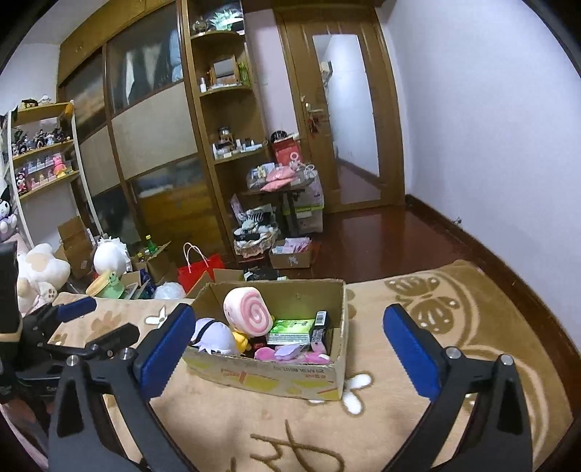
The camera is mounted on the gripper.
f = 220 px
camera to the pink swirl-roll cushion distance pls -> The pink swirl-roll cushion sits about 31.7cm away.
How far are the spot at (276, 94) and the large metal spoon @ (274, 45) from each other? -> I can't answer that: there isn't a large metal spoon in the photo.
